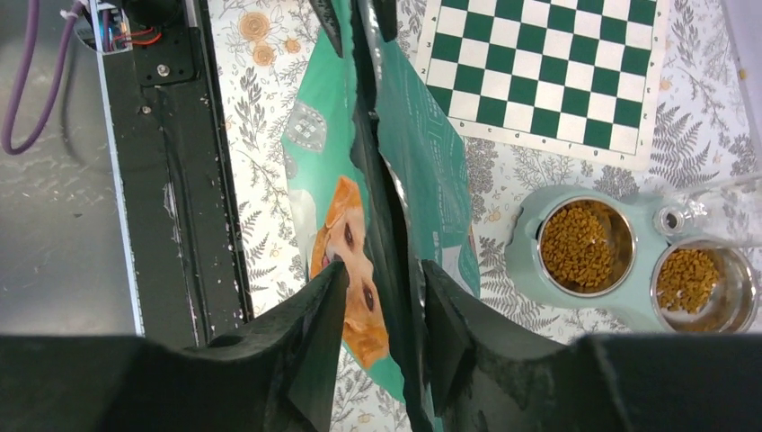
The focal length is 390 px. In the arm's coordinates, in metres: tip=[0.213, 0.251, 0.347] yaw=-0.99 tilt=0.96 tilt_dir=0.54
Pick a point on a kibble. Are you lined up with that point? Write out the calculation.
Kibble: pixel (575, 247)
Where the gripper would land if lowered vertically: (382, 268)
Error right in the image ≈ 0.253 m
Error up in the image ≈ 0.011 m
Image right, in the arm's axes = (cos(yaw), sin(yaw)) = (cos(-0.99), sin(-0.99)) = (0.549, -0.836)
Image up, in the arm's axes = (-sin(yaw), cos(yaw)) = (0.836, 0.549)
Move = error right · image right + error up · image up = 0.253 · (0.549, -0.836) + 0.011 · (0.836, 0.549) = (0.148, -0.205) m
Goal = tip + move = (0.213, 0.251) + (0.148, -0.205) = (0.361, 0.046) m
Distance to move = √(0.148² + (-0.205)²) = 0.253 m
Lined up (within 0.02 m)? 0.253 ≥ 0.02, so no
